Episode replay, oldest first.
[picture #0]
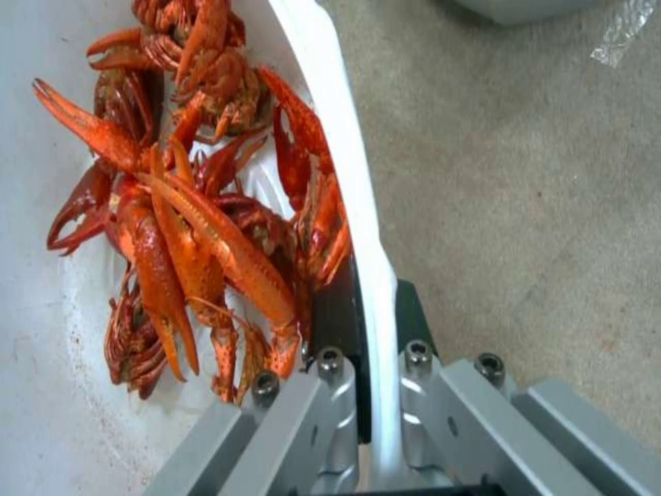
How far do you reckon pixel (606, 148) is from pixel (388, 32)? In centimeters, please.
Approximately 42.3 centimetres.
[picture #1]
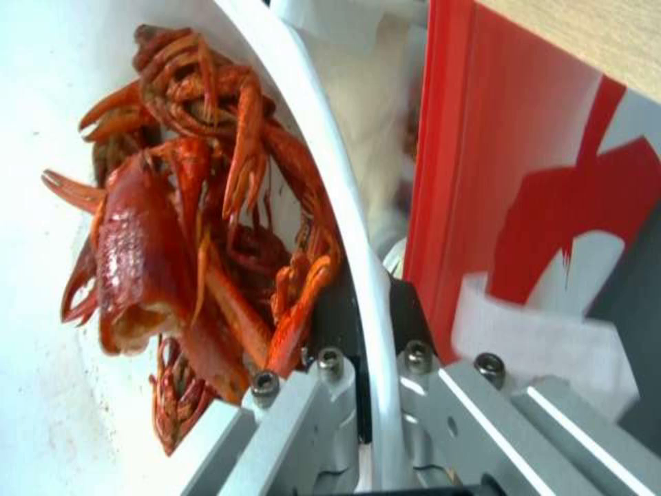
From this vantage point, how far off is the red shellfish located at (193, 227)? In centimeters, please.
Somewhere near 13.5 centimetres.
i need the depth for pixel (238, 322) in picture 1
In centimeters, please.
Around 13.7 centimetres.
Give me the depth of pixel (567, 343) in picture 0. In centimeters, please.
It's about 62.8 centimetres away.
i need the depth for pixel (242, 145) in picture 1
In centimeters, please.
That's 13.5 centimetres.
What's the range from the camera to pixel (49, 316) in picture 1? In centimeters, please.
Its depth is about 18.7 centimetres.
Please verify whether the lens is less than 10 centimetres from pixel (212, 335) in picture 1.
no
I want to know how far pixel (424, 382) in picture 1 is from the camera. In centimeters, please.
It's roughly 8.8 centimetres from the lens.
